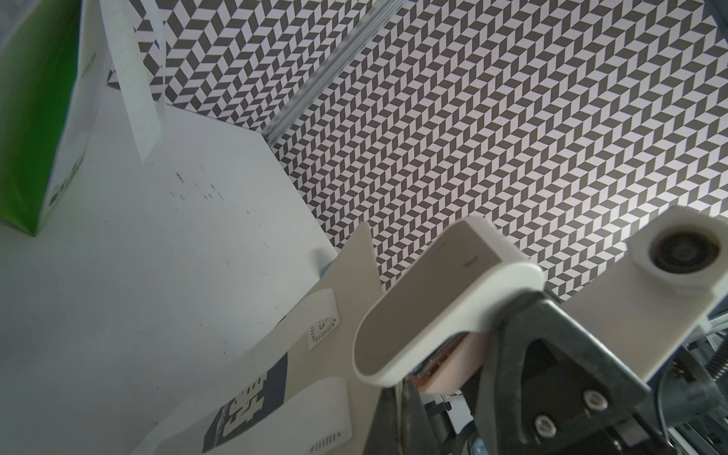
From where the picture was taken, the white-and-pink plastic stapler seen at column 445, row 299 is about 7 cm away.
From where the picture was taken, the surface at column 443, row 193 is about 67 cm away.
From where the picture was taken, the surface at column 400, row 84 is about 64 cm away.
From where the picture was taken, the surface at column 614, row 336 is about 12 cm away.
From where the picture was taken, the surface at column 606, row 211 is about 58 cm away.
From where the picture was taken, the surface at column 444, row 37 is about 60 cm away.
